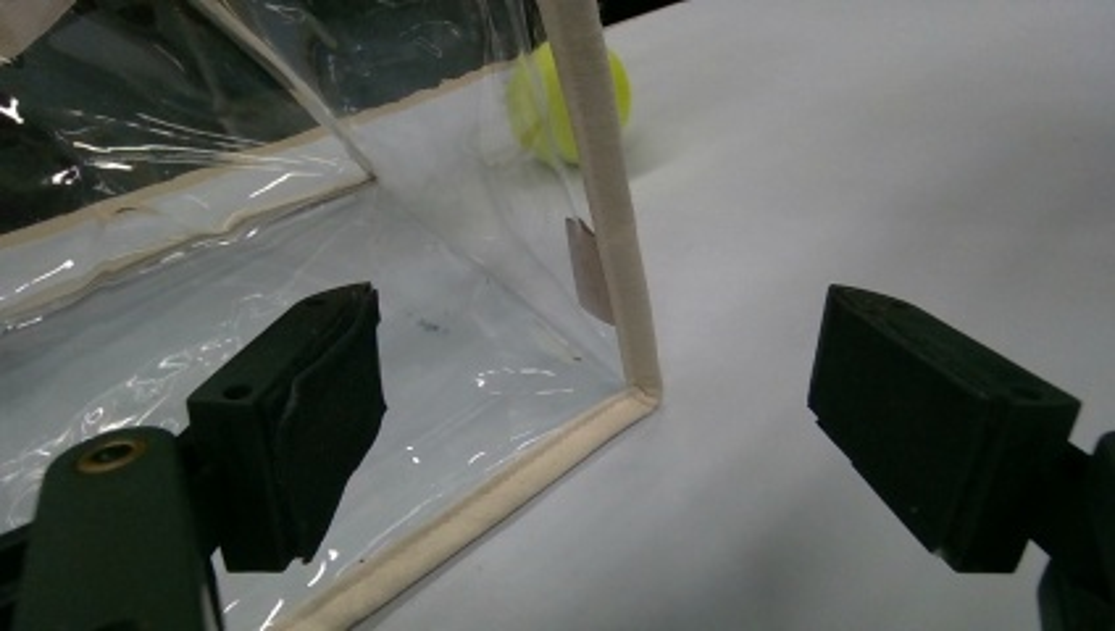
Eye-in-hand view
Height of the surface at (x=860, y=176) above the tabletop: 0.0 in
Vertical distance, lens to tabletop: 5.5 in
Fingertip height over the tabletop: 2.6 in
